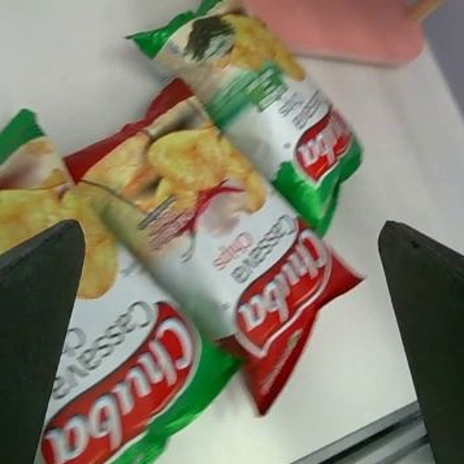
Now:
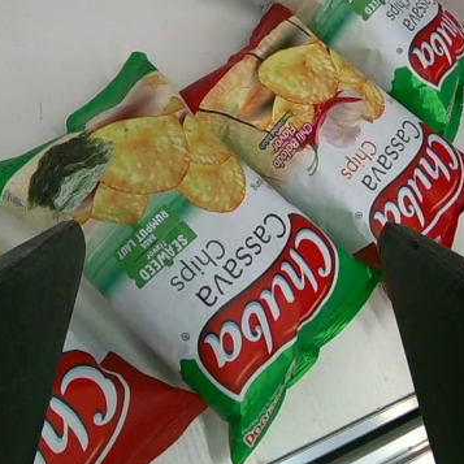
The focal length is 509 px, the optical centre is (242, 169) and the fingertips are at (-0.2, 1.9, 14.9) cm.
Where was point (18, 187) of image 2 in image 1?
out of view
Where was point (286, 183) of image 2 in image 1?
[159, 267]
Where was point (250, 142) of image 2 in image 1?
[129, 220]
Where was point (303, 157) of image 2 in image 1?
[179, 244]
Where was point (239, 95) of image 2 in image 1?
[126, 173]
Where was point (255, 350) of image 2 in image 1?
[100, 446]
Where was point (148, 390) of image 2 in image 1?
out of view
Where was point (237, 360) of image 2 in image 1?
[80, 457]
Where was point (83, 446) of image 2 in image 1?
out of view
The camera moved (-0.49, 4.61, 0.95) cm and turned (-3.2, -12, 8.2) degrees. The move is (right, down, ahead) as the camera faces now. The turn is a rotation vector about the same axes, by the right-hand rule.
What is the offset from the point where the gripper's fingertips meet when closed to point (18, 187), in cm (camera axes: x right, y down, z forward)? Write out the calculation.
Match in image 1: out of view, so can't triangulate
Estimated depth ≈ 32.5 cm
Right of the camera = (x − centre x) × depth / focal length = (18 − 242) × 32.5 / 509 = -14.3 cm
Down from the camera = (y − centre y) × depth / focal length = (187 − 169) × 32.5 / 509 = 1.1 cm
Offset = (right, down, depth) − fingertips = (-14.3, 1.1, 32.5) − (-0.2, 1.9, 14.9) = (-14.1, -0.8, 17.6) cm
Between the fingers? no
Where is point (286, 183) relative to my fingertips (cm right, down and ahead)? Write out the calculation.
Match in image 1: (159, 267)
Lens distortion: small
Without the rotation = (159, 267) rotated by (3.2, 12, -8.2) degrees = (279, 240)
Parallax in y = 240 − 183 = 57 px
Pixels from centre = 240 − 169 = 71 px
Depth = (focal length × move down − pixels from centre × move ahead) / parallax = (509 × 4.61 − 71 × 0.95) / 57 = (2346.49 − 67.45) / 57 = 2279.04 / 57 = 40.0 cm
Right of the camera = (x − centre x) × depth / focal length = (286 − 242) × 40.0 / 509 = 3.5 cm
Down from the camera = (y − centre y) × depth / focal length = (183 − 169) × 40.0 / 509 = 1.1 cm
Offset = (right, down, depth) − fingertips = (3.5, 1.1, 40.0) − (-0.2, 1.9, 14.9) = (3.7, -0.8, 25.1) cm
Between the fingers? no
